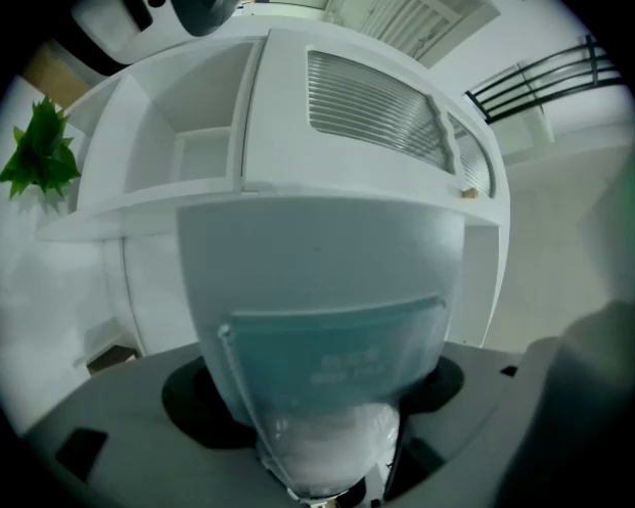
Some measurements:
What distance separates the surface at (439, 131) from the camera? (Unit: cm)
18.8 centimetres

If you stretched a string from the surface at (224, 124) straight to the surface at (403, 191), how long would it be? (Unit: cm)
45.1 centimetres

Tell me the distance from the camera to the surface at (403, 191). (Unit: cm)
15.8 centimetres

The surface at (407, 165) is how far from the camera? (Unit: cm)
15.8 centimetres

